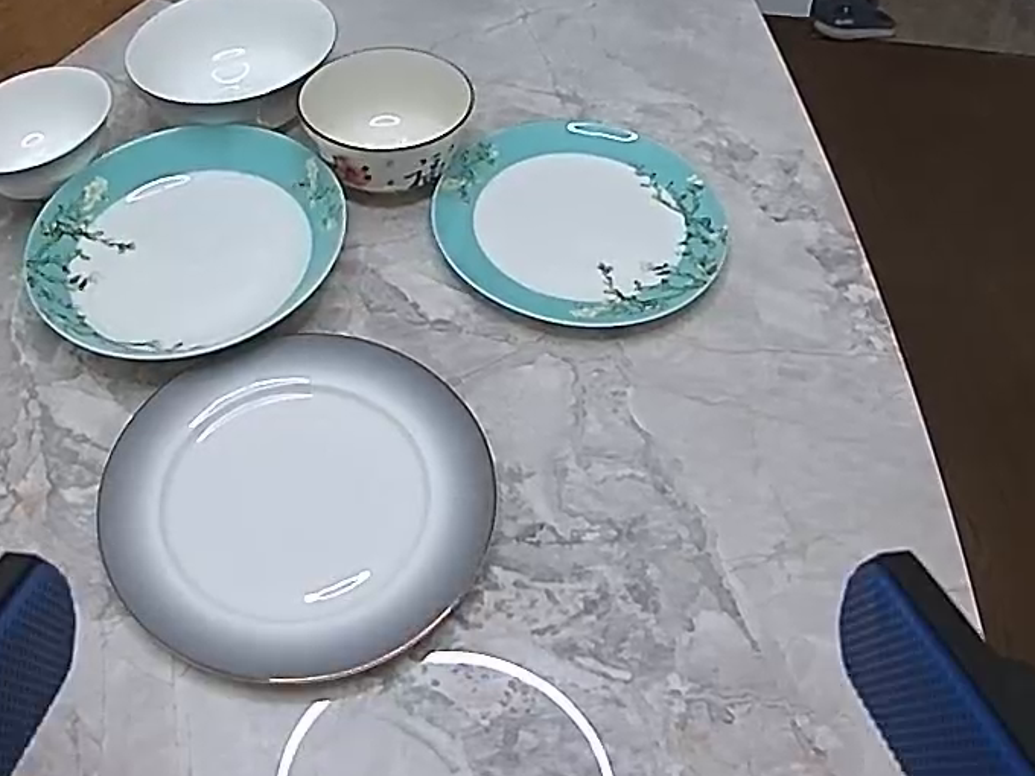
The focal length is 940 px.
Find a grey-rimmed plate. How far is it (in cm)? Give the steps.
Location: (297, 504)
Endpoints: (111, 586), (487, 440)
Size in pixels = √((487 - 111)² + (586 - 440)²) = 403 px
Physical size ≈ 20.5 cm
Depth = focal length · physical size / size in pixels = 940 · 20.5 / 403 = 47.8 cm
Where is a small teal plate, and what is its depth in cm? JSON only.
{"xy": [579, 219], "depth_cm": 61.0}
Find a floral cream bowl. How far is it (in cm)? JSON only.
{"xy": [382, 119], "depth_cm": 60.3}
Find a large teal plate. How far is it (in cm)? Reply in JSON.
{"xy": [184, 241], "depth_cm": 59.4}
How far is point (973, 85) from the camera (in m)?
2.084
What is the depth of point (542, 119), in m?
0.683
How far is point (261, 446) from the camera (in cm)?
47.9
